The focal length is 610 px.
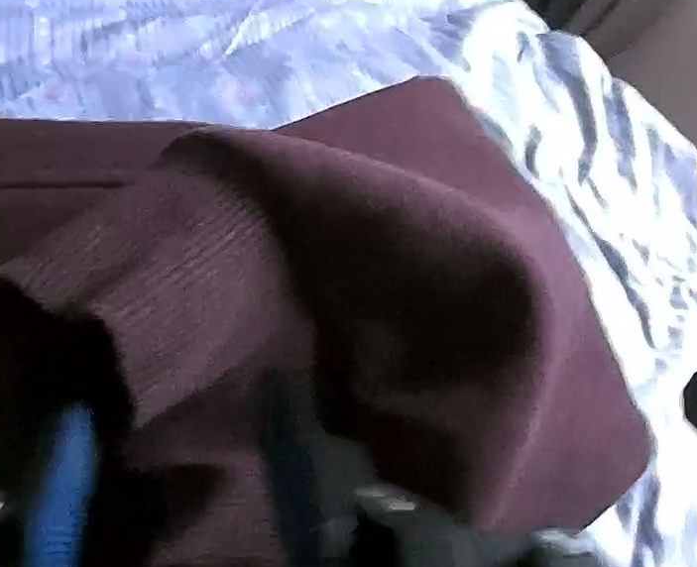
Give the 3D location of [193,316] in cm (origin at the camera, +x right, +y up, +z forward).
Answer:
(-2.9, -0.7, 11.4)

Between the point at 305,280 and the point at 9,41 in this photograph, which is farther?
the point at 9,41

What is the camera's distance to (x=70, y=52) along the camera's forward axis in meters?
0.287

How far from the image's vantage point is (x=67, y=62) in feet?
0.919

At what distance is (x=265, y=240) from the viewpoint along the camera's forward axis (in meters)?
0.132

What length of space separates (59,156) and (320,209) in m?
0.124

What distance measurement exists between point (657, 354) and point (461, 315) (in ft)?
1.019

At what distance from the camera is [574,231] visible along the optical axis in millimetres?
433

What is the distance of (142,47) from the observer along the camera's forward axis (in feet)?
1.042

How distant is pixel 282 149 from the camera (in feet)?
0.439

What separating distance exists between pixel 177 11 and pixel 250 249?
11.69 inches

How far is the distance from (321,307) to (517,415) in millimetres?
55

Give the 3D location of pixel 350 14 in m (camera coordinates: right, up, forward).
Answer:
(0.010, 0.218, 0.467)

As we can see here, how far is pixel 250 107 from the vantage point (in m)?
0.325

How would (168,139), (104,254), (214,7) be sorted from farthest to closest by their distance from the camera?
(214,7) > (168,139) > (104,254)

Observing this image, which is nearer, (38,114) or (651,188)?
(38,114)

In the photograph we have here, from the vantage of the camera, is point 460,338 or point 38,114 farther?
point 38,114

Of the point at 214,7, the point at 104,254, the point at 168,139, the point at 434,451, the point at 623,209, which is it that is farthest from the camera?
the point at 623,209

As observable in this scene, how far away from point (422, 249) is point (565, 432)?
10.3 cm

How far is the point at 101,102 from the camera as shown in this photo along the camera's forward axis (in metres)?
0.274

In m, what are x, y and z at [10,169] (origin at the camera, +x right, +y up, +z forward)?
(-0.118, 0.040, 0.187)

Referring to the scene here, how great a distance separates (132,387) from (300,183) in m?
0.058

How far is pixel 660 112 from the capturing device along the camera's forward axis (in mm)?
1361
